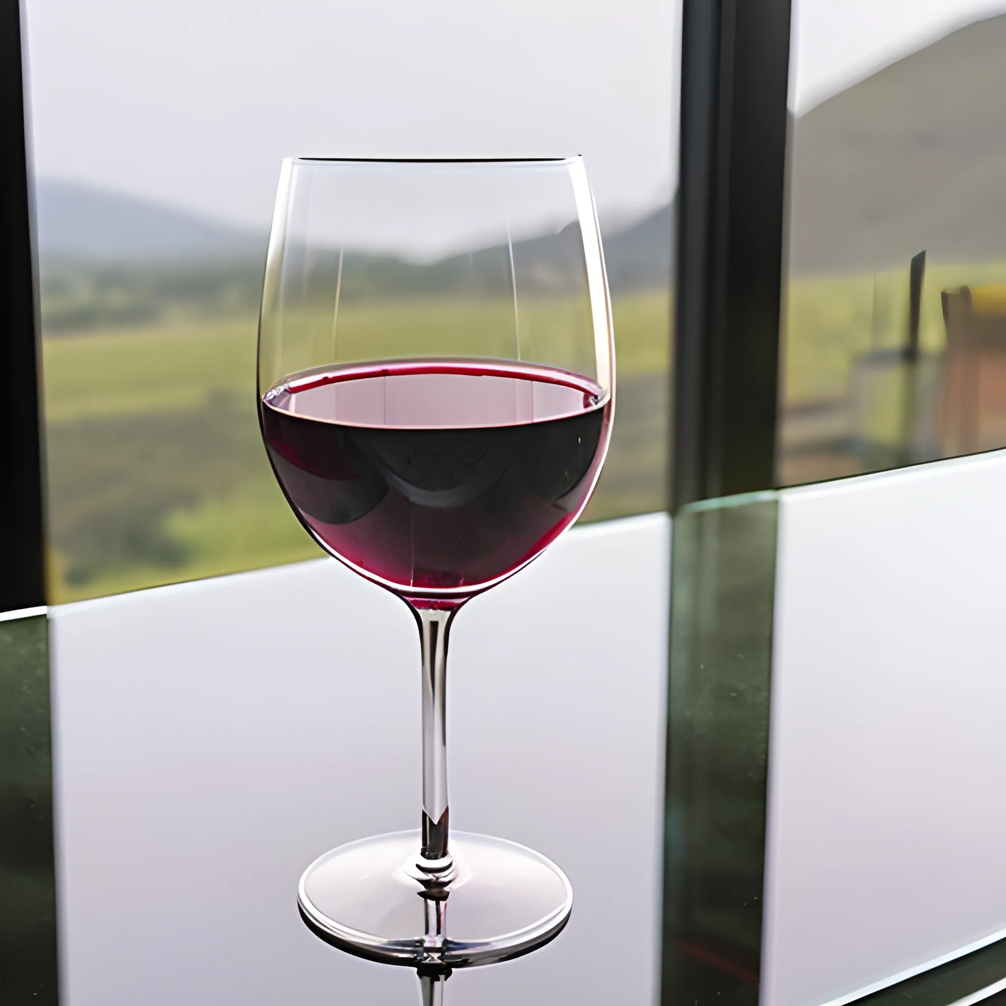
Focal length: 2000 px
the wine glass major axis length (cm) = 21
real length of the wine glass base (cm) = 8
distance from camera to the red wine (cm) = 51
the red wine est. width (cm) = 9
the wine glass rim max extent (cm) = 8
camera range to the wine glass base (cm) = 54
